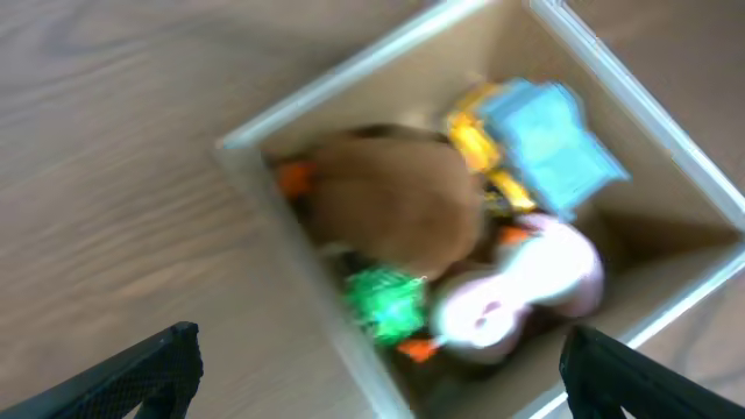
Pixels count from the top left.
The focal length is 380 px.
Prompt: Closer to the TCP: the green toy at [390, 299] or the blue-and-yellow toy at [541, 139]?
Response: The green toy

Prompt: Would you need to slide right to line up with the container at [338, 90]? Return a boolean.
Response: False

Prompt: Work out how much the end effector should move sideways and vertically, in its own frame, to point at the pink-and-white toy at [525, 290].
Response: Right by 84 millimetres / down by 61 millimetres

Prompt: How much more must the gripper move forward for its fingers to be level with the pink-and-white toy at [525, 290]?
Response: 99 millimetres

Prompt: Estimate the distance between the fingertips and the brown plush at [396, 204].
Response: 108 millimetres

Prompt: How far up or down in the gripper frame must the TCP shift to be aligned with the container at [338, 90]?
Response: Up by 41 millimetres

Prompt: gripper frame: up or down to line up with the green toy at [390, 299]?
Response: Down

